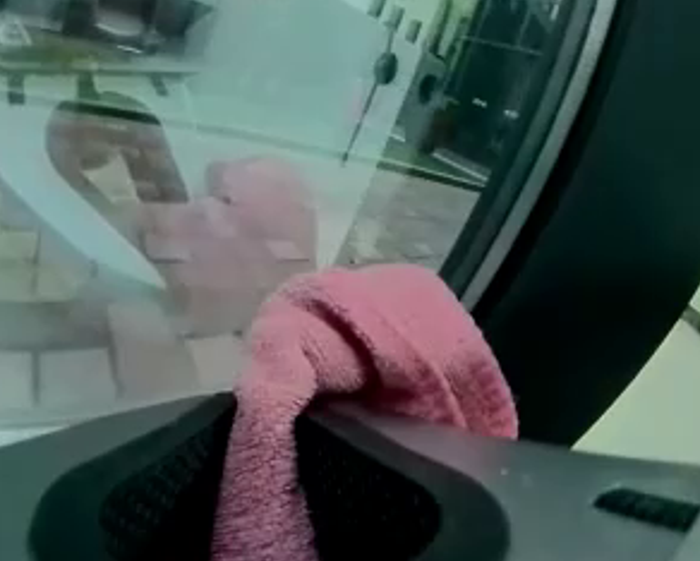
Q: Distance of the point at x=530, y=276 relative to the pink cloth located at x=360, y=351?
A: 6.9 inches.
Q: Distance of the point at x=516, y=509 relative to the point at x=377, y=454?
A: 1.1 inches.
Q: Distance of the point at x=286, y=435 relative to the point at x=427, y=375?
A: 1.6 inches.
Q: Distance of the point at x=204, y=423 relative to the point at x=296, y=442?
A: 1.0 inches.
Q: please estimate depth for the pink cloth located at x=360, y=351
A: 4.0 inches.
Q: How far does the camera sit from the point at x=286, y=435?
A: 3.5 inches.
